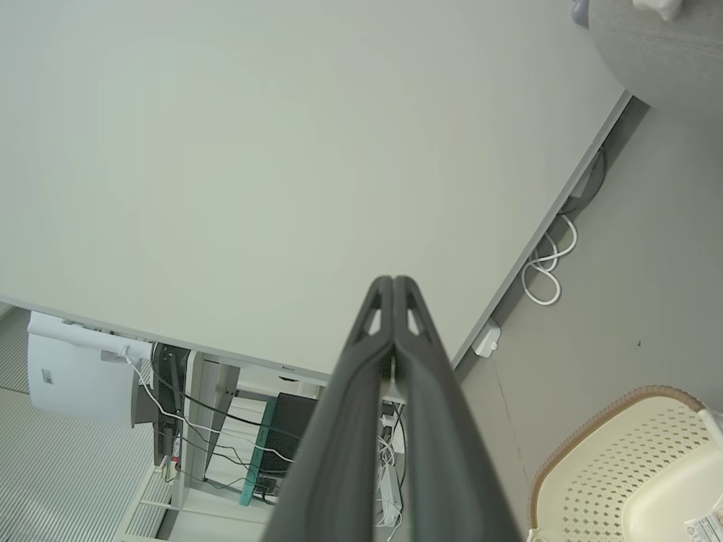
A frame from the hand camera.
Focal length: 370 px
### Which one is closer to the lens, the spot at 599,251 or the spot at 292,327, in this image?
The spot at 599,251

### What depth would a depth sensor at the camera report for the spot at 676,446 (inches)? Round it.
16 in

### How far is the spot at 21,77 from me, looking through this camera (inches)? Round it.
25 in

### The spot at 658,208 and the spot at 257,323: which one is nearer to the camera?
The spot at 658,208

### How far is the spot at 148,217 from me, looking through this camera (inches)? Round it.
30 in

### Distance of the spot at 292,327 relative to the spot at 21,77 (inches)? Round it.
27 in

